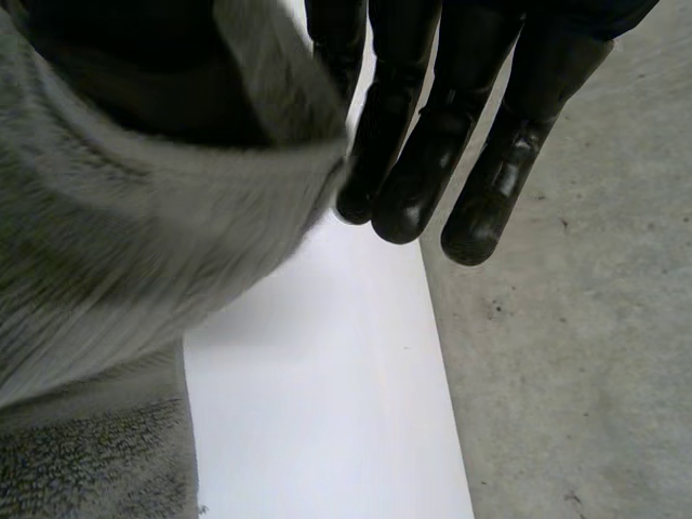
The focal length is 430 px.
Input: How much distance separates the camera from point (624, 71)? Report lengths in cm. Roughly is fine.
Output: ~45cm
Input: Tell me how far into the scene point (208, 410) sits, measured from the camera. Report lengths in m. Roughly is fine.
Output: ~0.23m
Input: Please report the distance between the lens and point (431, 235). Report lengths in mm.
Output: ~546mm
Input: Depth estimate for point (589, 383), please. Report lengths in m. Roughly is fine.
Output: ~0.43m
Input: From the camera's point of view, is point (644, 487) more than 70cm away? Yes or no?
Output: no
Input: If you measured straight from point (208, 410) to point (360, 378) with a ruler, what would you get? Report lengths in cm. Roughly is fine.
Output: ~16cm
